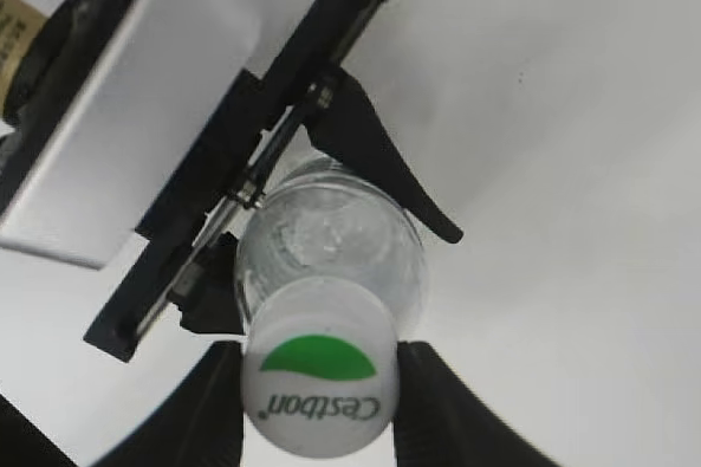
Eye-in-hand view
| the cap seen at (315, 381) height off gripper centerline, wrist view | Up by 8 mm |
